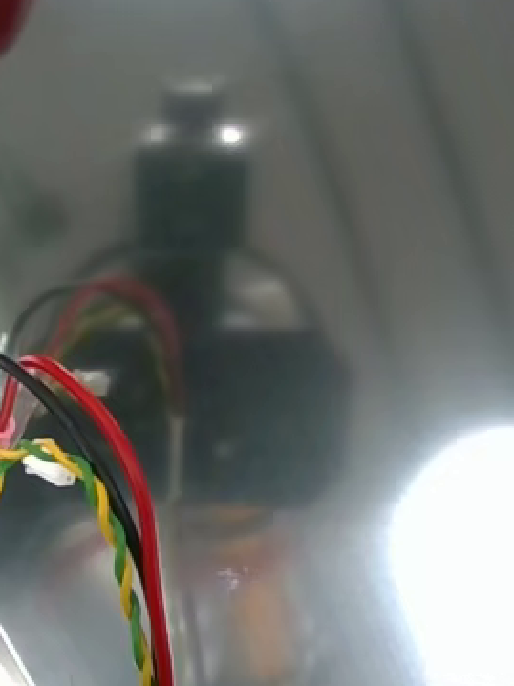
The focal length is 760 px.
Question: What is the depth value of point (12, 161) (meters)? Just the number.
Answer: 0.14

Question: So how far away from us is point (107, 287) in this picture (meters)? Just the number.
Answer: 0.14

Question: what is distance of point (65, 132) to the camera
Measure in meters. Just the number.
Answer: 0.14

